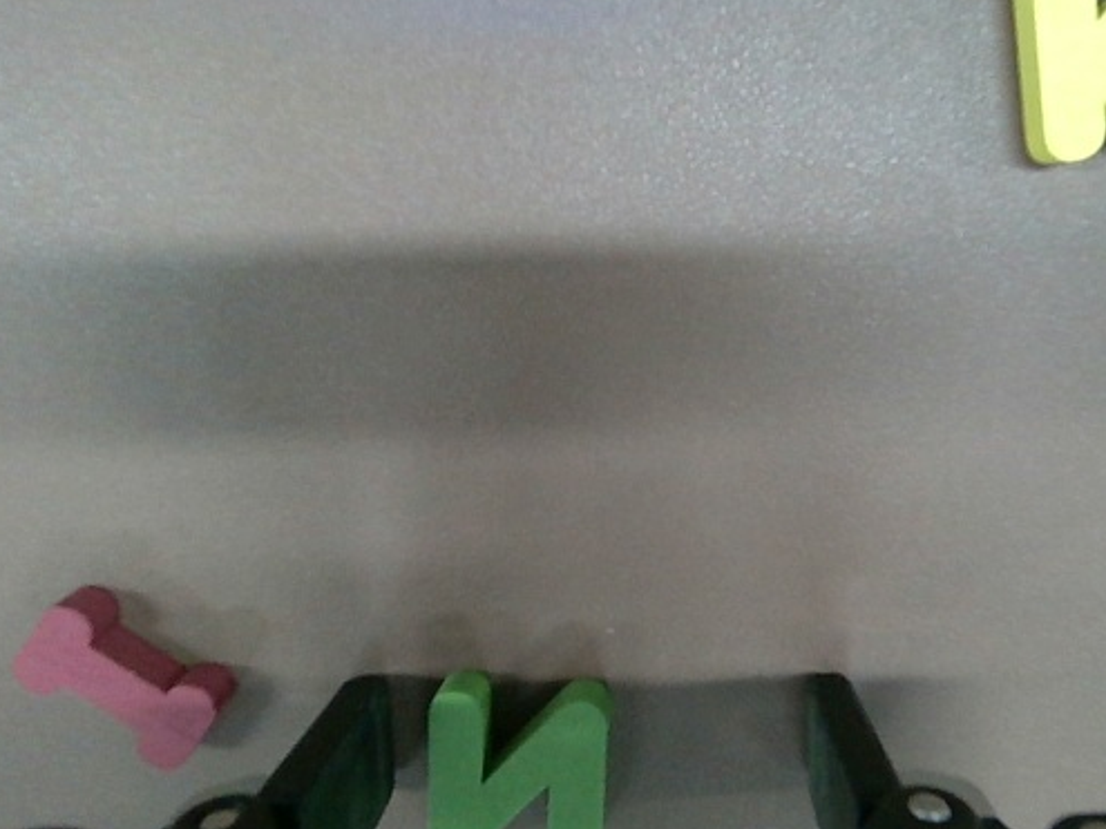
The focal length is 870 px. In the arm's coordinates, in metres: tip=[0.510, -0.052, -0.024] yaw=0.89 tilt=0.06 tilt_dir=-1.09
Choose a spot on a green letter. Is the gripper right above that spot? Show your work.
Green letter: pixel (557, 754)
Where the gripper would land: (597, 705)
Error right in the picture ≈ -0.004 m
Error up in the picture ≈ 0.005 m (measured parallel to the ground, though from here the point appears below the landing spot)
Picture right, in the arm's axes = (cos(yaw), sin(yaw)) = (cos(0.89), sin(0.89)) = (0.629, 0.777)
Picture up, in the arm's axes = (-sin(yaw), cos(yaw)) = (-0.777, 0.629)
Move = error right * picture right + error up * picture up = -0.004 * (0.629, 0.777) + 0.005 * (-0.777, 0.629) = (-0.006, 0.000) m
New position = tip + move = (0.510, -0.052) + (-0.006, 0.000) = (0.504, -0.052) m
Length of the move = sqrt((-0.006)^2 + 0.000^2) = 0.006 m
Lined up (within 0.02 m)? 0.006 < 0.02, so yes
